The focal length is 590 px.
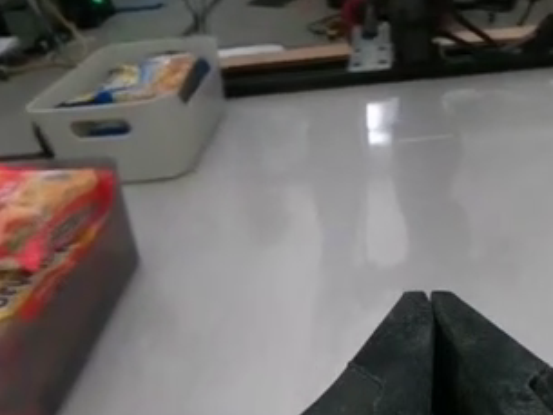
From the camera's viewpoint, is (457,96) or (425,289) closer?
(425,289)

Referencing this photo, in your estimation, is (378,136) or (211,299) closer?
(211,299)

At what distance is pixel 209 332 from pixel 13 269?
117 mm

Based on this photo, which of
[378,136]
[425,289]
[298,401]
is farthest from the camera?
[378,136]

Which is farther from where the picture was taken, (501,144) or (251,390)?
(501,144)

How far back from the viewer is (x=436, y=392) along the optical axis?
0.276 feet

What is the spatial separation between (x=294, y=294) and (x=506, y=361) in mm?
332

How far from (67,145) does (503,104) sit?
1.407 feet

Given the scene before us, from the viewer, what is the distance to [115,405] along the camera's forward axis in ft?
1.151

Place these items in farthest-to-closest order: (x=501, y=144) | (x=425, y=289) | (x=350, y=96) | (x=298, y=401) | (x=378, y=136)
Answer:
(x=350, y=96), (x=378, y=136), (x=501, y=144), (x=425, y=289), (x=298, y=401)

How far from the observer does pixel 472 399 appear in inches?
2.76

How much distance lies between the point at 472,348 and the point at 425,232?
36.3 cm

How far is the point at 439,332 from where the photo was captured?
0.084m

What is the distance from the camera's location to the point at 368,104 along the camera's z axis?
654mm

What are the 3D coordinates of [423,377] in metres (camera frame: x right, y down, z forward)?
(0.018, 0.021, 0.070)

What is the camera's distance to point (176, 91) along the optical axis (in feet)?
1.938

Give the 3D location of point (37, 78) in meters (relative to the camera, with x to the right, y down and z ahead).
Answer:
(-1.359, -0.743, 3.708)

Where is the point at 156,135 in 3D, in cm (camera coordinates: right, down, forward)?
(-10.5, -6.5, 56.1)

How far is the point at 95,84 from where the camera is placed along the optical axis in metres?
0.673

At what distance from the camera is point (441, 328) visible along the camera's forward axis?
85 mm

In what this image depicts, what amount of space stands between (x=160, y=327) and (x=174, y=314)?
0.043 feet

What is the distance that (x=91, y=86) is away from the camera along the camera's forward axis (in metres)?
0.670

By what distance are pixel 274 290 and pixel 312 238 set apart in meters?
0.063
